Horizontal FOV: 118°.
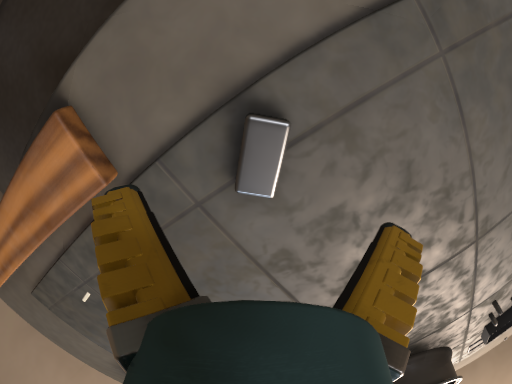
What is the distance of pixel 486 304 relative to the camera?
1.314 feet

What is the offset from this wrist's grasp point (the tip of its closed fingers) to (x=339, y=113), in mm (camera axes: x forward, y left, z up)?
(92, -73, 90)

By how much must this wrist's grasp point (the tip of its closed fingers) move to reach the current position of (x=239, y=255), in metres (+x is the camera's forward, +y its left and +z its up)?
(0.179, 0.023, -0.058)

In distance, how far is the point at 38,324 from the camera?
54.2 centimetres

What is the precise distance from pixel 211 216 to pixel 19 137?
162.2 centimetres

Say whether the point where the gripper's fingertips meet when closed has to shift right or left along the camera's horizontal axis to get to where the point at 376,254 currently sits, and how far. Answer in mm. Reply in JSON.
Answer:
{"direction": "right", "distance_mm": 45}

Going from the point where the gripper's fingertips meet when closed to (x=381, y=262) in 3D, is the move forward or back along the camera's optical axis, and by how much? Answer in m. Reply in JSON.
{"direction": "back", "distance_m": 0.034}

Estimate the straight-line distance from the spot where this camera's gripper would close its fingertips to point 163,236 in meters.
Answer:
0.05

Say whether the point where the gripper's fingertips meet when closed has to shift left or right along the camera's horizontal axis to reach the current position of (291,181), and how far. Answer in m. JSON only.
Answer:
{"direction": "right", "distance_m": 0.032}

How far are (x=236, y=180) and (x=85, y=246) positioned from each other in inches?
10.36

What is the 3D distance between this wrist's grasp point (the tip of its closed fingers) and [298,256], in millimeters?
194

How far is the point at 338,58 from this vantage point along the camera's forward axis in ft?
0.60

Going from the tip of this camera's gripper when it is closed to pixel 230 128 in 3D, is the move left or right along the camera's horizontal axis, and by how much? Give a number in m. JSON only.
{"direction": "left", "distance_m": 0.026}

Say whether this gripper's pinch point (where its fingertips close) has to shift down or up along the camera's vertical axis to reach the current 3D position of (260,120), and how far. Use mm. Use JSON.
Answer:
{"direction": "up", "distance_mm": 78}

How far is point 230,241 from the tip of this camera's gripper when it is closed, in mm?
175

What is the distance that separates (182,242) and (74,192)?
0.14 meters

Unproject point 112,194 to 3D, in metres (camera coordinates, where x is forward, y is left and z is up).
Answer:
(0.093, 0.060, -0.001)

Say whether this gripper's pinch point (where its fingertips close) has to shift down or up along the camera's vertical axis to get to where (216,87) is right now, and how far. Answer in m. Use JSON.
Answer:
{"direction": "up", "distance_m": 0.112}

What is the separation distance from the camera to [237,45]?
187 millimetres

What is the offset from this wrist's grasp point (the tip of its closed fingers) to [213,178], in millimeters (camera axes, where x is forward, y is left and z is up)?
(128, 45, 32)
